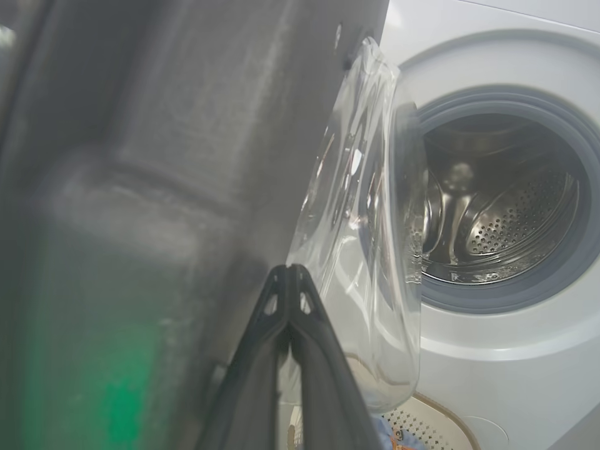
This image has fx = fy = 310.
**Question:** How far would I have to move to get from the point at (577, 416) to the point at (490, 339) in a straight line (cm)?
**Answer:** 17.9

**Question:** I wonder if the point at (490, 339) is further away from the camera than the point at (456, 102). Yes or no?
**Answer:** yes

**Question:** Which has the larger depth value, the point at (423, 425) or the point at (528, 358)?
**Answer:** point at (423, 425)

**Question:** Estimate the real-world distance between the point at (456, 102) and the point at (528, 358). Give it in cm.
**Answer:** 40.6

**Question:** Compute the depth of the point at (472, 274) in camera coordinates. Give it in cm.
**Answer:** 50.0

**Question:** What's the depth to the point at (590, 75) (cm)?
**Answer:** 36.3

